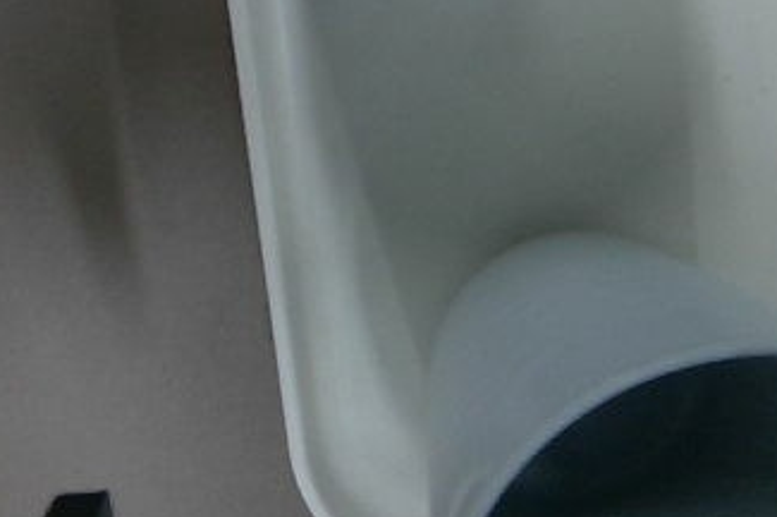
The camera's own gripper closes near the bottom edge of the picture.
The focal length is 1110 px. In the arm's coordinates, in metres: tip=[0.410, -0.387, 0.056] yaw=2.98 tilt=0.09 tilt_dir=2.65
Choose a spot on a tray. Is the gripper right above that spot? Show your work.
Tray: at (309, 257)
Going straight down, the gripper lands at: (446, 512)
Error right in the picture ≈ -0.017 m
Error up in the picture ≈ 0.023 m
Picture right, in the arm's axes = (cos(yaw), sin(yaw)) = (cos(2.98), sin(2.98)) = (-0.987, 0.161)
Picture up, in the arm's axes = (-sin(yaw), cos(yaw)) = (-0.161, -0.987)
Move = error right · picture right + error up · picture up = -0.017 · (-0.987, 0.161) + 0.023 · (-0.161, -0.987) = (0.013, -0.025) m
New position = tip + move = (0.410, -0.387) + (0.013, -0.025) = (0.423, -0.412) m
Length of the move = √(0.013² + (-0.025)²) = 0.028 m
Lined up (within 0.02 m)? 0.028 ≥ 0.02, so no
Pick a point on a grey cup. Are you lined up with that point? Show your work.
Grey cup: at (665, 496)
Going straight down, the gripper lands at: (446, 512)
Error right in the picture ≈ 0.048 m
Error up in the picture ≈ -0.023 m
Picture right, in the arm's axes = (cos(yaw), sin(yaw)) = (cos(2.98), sin(2.98)) = (-0.987, 0.161)
Picture up, in the arm's axes = (-sin(yaw), cos(yaw)) = (-0.161, -0.987)
Move = error right · picture right + error up · picture up = 0.048 · (-0.987, 0.161) + (-0.023) · (-0.161, -0.987) = (-0.044, 0.030) m
New position = tip + move = (0.410, -0.387) + (-0.044, 0.030) = (0.366, -0.357) m
Length of the move = √((-0.044)² + 0.030²) = 0.053 m
Lined up (within 0.02 m)? 0.053 ≥ 0.02, so no
